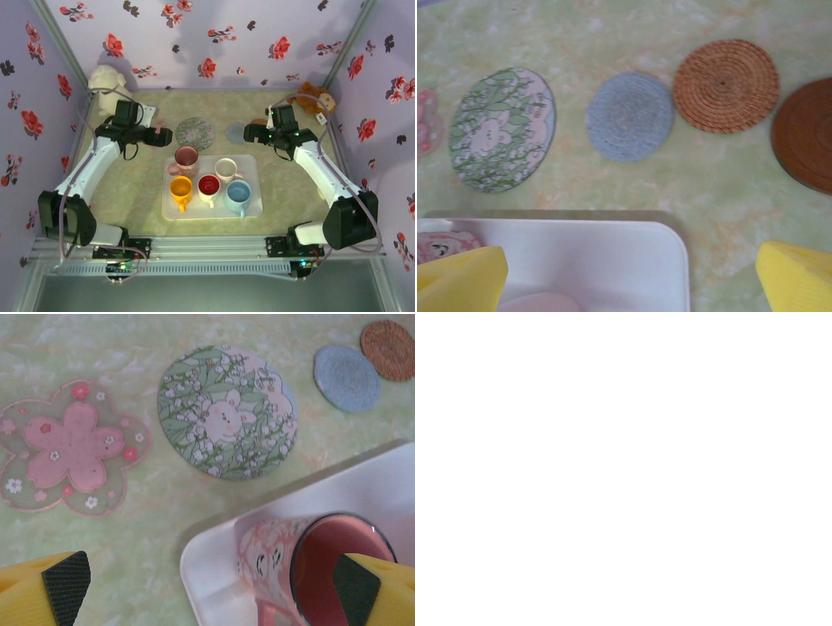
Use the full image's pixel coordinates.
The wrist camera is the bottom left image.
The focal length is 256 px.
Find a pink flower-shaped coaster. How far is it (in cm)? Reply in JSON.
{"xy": [72, 447], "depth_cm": 26.8}
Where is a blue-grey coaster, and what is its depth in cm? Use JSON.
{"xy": [346, 378], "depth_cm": 36.3}
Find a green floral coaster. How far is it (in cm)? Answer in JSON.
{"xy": [226, 412], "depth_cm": 31.6}
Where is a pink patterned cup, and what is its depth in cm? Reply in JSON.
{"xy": [305, 564], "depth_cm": 27.6}
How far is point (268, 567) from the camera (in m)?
0.193
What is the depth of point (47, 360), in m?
0.286
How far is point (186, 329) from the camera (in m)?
0.334
